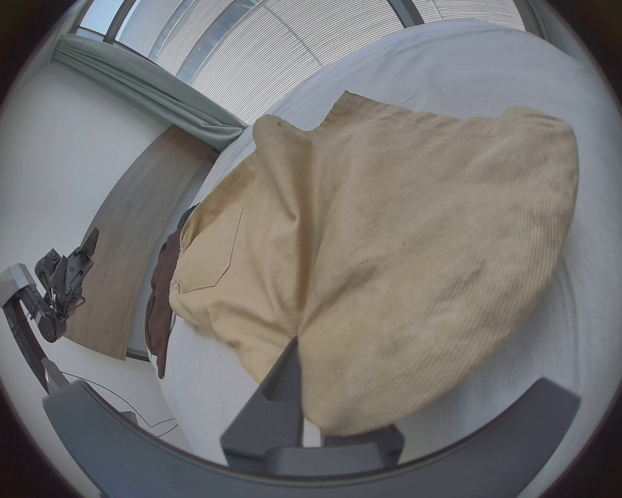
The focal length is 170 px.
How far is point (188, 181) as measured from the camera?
36.45 inches

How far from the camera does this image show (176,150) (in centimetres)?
86.8

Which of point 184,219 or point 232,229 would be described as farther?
point 184,219

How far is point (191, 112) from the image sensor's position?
30.91 inches

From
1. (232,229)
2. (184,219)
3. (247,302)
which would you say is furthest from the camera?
(184,219)

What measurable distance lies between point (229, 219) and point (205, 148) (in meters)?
1.304

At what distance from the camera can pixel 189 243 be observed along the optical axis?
300 mm

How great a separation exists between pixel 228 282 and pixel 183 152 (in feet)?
4.285

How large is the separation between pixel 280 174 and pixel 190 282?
0.712 feet

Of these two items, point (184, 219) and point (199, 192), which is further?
point (199, 192)

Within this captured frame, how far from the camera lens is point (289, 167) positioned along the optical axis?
6.74 inches

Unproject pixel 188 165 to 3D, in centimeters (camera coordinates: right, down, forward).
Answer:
(-85.2, -58.7, 94.0)

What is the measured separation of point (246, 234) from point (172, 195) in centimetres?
103.9

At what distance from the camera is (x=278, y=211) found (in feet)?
0.578

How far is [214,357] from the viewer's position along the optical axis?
0.160 meters

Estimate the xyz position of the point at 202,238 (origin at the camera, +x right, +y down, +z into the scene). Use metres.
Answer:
(-0.186, -0.019, 0.261)

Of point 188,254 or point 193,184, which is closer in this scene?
point 188,254

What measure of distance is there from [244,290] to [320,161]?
16.7 cm

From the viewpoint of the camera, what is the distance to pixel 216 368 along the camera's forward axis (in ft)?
0.495

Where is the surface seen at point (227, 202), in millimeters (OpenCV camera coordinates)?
(-144, -81, 267)

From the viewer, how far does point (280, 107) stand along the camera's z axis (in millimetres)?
585

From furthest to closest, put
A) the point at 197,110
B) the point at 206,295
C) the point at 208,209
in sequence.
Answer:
1. the point at 197,110
2. the point at 208,209
3. the point at 206,295

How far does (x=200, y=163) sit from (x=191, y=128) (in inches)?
10.16
